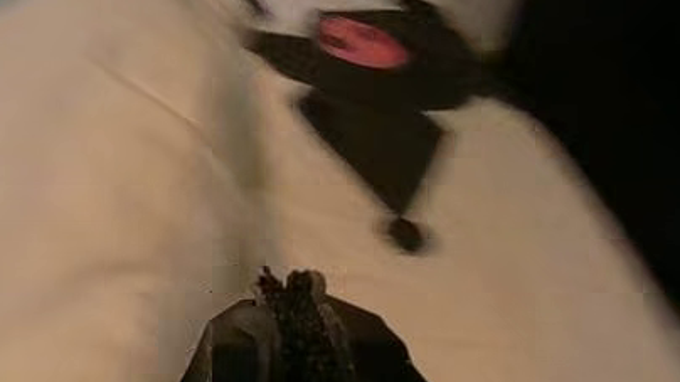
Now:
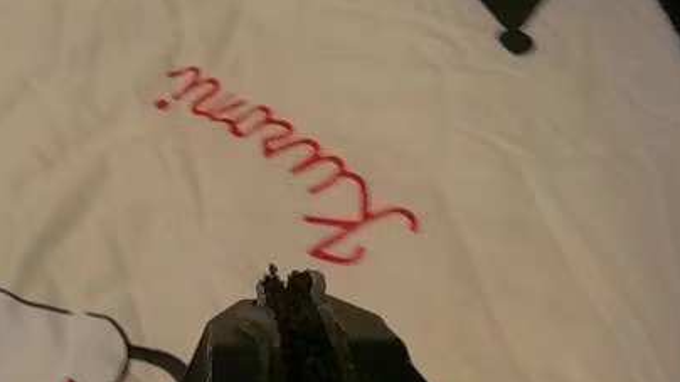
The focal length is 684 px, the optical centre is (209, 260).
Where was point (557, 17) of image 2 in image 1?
[456, 198]
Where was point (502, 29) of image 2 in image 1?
[384, 215]
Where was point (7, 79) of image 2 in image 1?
out of view
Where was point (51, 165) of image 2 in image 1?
out of view
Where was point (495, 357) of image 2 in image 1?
out of view
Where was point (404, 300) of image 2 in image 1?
out of view
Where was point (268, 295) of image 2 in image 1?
on the gripper
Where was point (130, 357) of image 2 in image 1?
out of view
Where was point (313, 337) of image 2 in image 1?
on the gripper
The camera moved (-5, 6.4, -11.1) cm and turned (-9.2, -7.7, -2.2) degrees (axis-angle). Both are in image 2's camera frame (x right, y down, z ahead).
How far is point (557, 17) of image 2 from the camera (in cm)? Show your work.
Match in image 1: (456, 198)
Lens distortion: small
Corrected for the turn = (456, 198) rotated by (9.2, 7.7, 2.2) degrees = (580, 89)
Parallax in y = 89 - 17 = 72 px
Pixels from centre = 89 - 260 = -171 px
Depth = (focal length * move down - pixels from centre * move ahead) / parallax = (684 * 6.4 - (-171) * (-11.1)) / 72 = (4377.6 - 1898.1) / 72 = 2479.5 / 72 = 34.4 cm
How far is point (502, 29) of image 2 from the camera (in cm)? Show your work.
Match in image 1: (384, 215)
Lens distortion: small
Corrected for the turn = (384, 215) rotated by (9.2, 7.7, 2.2) degrees = (496, 107)
Parallax in y = 107 - 29 = 78 px
Pixels from centre = 107 - 260 = -153 px
Depth = (focal length * move down - pixels from centre * move ahead) / parallax = (684 * 6.4 - (-153) * (-11.1)) / 78 = (4377.6 - 1698.3) / 78 = 2679.3 / 78 = 34.4 cm
